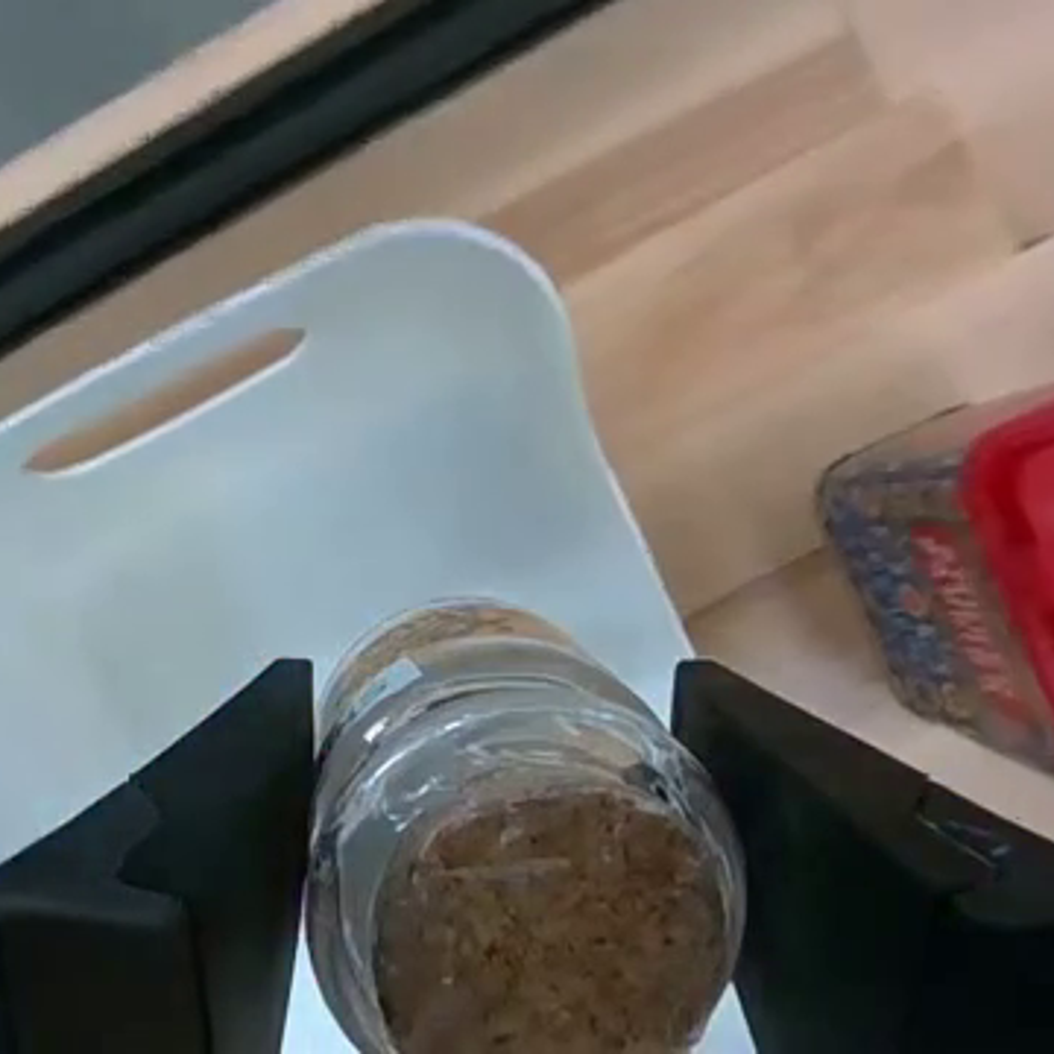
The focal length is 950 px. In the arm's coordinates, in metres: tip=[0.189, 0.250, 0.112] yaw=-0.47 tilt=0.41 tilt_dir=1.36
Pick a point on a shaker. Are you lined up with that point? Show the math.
Shaker: at (516, 850)
Where the gripper would land: (503, 701)
Offset right in the image ≈ 0.002 m
Offset up in the image ≈ -0.007 m
Image right, in the arm's axes = (cos(yaw), sin(yaw)) = (cos(-0.47), sin(-0.47)) = (0.892, -0.453)
Image up, in the arm's axes = (-sin(yaw), cos(yaw)) = (0.453, 0.892)
Move = offset right × image right + offset up × image up = 0.002 × (0.892, -0.453) + (-0.007) × (0.453, 0.892) = (-0.001, -0.007) m
Target = tip + move = (0.189, 0.250) + (-0.001, -0.007) = (0.188, 0.243) m
Length of the move = √((-0.001)² + (-0.007)²) = 0.007 m
Lined up (within 0.02 m)? 0.007 < 0.02, so yes
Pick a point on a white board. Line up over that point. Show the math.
White board: at (174, 528)
Where the gripper would land: (503, 701)
Offset right in the image ≈ -0.083 m
Offset up in the image ≈ 0.027 m
Image right, in the arm's axes = (cos(yaw), sin(yaw)) = (cos(-0.47), sin(-0.47)) = (0.892, -0.453)
Image up, in the arm's axes = (-sin(yaw), cos(yaw)) = (0.453, 0.892)
Move = offset right × image right + offset up × image up = -0.083 × (0.892, -0.453) + 0.027 × (0.453, 0.892) = (-0.062, 0.062) m
Target = tip + move = (0.189, 0.250) + (-0.062, 0.062) = (0.127, 0.312) m
Length of the move = √((-0.062)² + 0.062²) = 0.088 m
Lined up before the move (within 0.02 m)? 0.088 ≥ 0.02, so no
